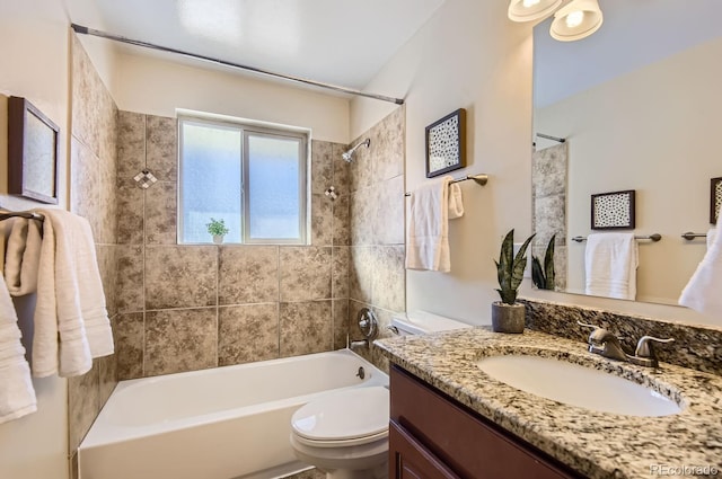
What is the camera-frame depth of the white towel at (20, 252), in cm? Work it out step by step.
Edge pixels: (19, 217), (24, 295)
Physical size parallel to the image plane ≈ 22.3 cm
Apparent size = √((24 − 19)² + (295 − 217)²) = 78 px
Focal length ≈ 320 px
Depth = focal length × physical size ÷ apparent size = 320 × 22.3 ÷ 78 = 91.5 cm
